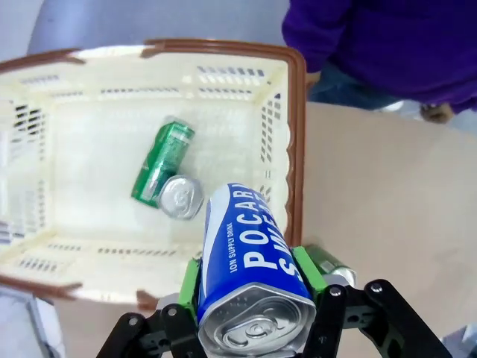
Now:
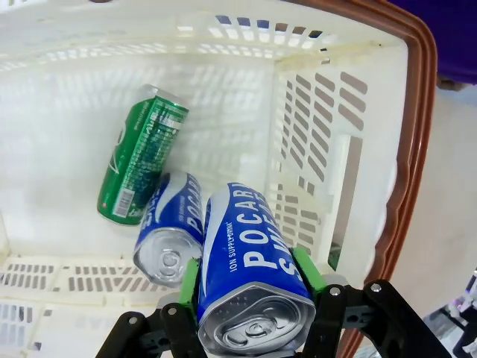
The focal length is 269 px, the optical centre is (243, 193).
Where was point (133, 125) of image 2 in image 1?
[159, 139]
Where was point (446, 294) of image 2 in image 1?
[452, 314]
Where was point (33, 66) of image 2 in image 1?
[94, 100]
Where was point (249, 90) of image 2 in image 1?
[236, 122]
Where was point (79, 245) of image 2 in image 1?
[112, 230]
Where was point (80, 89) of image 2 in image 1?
[126, 119]
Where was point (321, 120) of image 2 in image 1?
[270, 126]
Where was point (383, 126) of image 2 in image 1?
[286, 110]
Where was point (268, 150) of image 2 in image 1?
[252, 163]
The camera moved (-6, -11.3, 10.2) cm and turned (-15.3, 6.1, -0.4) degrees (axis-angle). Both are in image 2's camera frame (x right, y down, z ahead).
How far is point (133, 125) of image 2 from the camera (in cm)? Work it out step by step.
In image 1: (159, 139)
Lens distortion: too large to triangulate
Depth by eye ≈ 22.8 cm
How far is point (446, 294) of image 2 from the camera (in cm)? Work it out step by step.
In image 1: (452, 314)
Lens distortion: too large to triangulate
Depth by eye ≈ 61.2 cm
